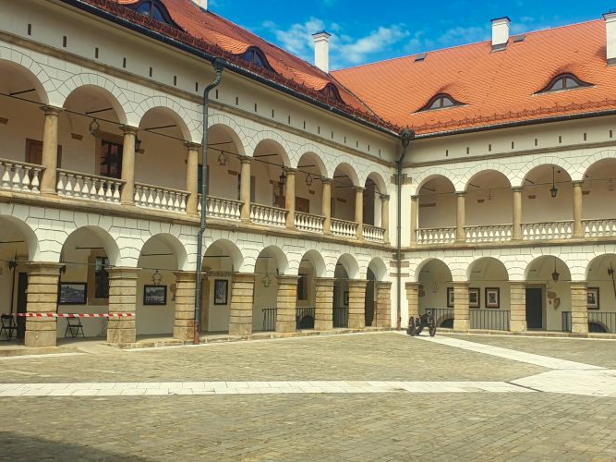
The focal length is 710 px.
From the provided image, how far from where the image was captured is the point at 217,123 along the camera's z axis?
860 inches

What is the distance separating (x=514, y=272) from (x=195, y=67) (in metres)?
14.6

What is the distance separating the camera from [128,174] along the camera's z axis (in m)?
19.1

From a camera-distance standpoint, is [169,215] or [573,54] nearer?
[169,215]

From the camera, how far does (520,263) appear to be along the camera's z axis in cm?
2753

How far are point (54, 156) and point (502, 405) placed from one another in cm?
1208

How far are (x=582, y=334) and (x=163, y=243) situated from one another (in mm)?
15392

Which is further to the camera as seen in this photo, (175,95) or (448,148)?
(448,148)

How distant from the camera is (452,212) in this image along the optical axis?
3186cm

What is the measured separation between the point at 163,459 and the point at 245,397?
12.7 feet

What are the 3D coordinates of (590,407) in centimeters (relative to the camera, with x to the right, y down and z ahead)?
(404, 252, 1007)

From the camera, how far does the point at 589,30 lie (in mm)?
32353

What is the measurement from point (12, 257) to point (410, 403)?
13.8m

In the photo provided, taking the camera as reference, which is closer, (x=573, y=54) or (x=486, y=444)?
(x=486, y=444)

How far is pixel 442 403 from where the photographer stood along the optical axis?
10345 mm

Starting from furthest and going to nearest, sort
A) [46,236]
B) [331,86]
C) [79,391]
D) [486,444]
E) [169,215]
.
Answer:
[331,86] → [169,215] → [46,236] → [79,391] → [486,444]

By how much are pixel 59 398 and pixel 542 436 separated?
21.2 ft

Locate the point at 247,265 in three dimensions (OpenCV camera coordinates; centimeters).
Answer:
(-189, 110, 2258)

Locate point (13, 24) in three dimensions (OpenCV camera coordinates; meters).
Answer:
(-6.78, -4.76, 16.61)

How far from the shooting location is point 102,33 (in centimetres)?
1849

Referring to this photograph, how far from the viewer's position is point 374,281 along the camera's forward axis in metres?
29.9

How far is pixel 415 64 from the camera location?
3673 cm

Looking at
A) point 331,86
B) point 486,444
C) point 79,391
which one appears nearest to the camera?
point 486,444
